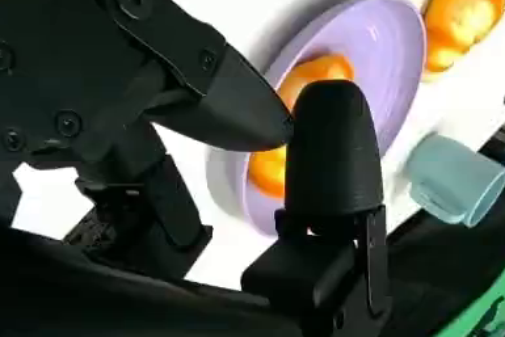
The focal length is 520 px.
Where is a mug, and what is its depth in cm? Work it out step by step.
Location: (455, 181)
Opposite edges: (406, 159), (494, 204)
Apparent size = √((494 − 406)² + (204 − 159)²) = 99 px
Real size ≈ 11.5 cm
Distance from the camera = focal length × real size / apparent size = 520 × 11.5 / 99 = 60.4 cm
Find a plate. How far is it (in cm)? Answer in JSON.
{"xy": [384, 38], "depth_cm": 38.4}
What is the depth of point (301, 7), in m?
0.307
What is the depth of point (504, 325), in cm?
162.5
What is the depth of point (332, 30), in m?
0.331
